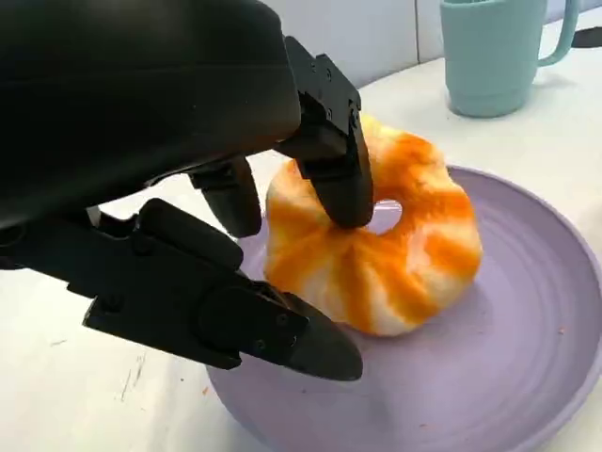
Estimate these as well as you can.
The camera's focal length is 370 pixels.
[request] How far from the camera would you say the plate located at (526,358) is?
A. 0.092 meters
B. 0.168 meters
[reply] B
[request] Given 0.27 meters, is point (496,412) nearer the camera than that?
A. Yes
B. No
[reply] A
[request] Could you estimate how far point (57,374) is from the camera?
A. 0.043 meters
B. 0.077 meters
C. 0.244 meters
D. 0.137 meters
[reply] C
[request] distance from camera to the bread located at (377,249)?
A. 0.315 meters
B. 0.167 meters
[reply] B
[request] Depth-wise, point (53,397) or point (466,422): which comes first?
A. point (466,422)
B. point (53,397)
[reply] A
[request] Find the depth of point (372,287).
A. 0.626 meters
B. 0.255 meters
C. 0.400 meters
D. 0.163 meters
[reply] D
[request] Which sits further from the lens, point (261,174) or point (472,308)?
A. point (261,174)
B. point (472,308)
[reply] A
